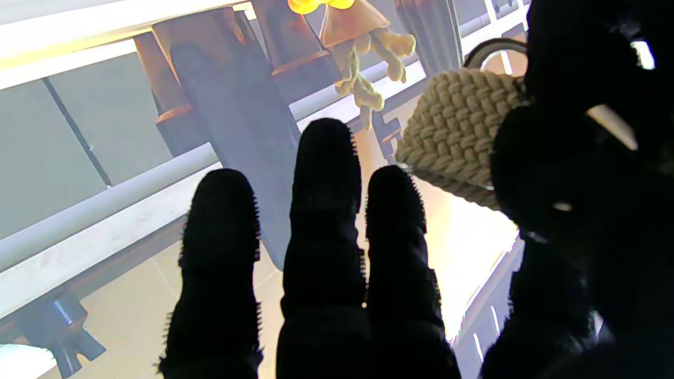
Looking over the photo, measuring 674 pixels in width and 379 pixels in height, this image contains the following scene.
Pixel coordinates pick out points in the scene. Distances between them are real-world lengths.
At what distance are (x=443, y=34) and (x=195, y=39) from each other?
0.37 metres

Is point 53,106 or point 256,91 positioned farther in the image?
point 256,91

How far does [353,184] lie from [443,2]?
57.8cm

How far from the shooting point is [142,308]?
354mm

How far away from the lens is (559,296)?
10.3 cm

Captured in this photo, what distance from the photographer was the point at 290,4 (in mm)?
429

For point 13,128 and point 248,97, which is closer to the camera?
point 13,128

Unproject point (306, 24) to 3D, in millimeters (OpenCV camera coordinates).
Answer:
(-31, -174, 441)

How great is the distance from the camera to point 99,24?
0.33 metres

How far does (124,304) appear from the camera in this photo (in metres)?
0.34

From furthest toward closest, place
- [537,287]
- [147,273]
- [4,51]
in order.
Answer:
[147,273] > [4,51] > [537,287]

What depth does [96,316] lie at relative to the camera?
13.18 inches

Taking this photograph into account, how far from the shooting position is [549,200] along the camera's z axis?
7.4 cm

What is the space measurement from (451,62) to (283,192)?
34.8 cm

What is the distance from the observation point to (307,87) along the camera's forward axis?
0.44 m

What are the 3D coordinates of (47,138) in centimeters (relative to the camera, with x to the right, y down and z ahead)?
(-19.6, -3.6, 31.3)

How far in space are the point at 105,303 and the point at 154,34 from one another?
0.685 feet

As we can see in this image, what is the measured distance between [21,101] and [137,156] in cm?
7.8

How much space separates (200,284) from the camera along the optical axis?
0.10 meters

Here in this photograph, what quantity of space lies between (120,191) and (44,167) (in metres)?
0.05

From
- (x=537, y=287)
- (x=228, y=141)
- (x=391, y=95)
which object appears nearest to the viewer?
(x=537, y=287)

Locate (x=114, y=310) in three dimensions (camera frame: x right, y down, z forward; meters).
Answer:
(-0.162, 0.089, 0.341)

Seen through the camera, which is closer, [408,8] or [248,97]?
[248,97]
